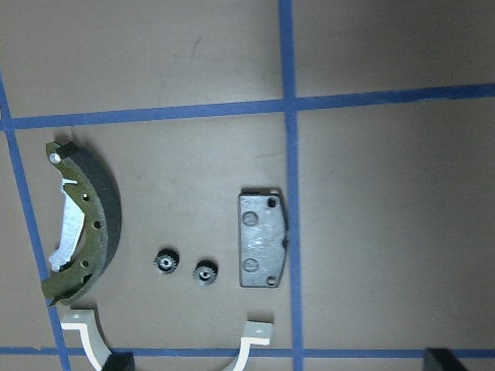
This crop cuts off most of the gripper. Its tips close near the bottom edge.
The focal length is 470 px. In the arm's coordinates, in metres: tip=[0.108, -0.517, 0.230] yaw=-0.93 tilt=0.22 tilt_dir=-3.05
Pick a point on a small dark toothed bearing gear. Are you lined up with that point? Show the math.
Small dark toothed bearing gear: at (166, 260)
Spot straight below the gripper: (288, 173)
Offset right in the picture ~ -0.110 m
Offset up in the picture ~ -0.082 m
Picture right, in the arm's axes = (cos(yaw), sin(yaw)) = (cos(-0.93), sin(-0.93)) = (0.598, -0.802)
Picture up, in the arm's axes = (-sin(yaw), cos(yaw)) = (0.802, 0.598)
Move = offset right * picture right + offset up * picture up = -0.110 * (0.598, -0.802) + (-0.082) * (0.802, 0.598) = (-0.132, 0.039) m
Goal = tip + move = (0.108, -0.517) + (-0.132, 0.039) = (-0.024, -0.478) m
Length of the move = sqrt((-0.132)**2 + 0.039**2) = 0.138 m
Lined up (within 0.02 m)? 0.138 >= 0.02, so no
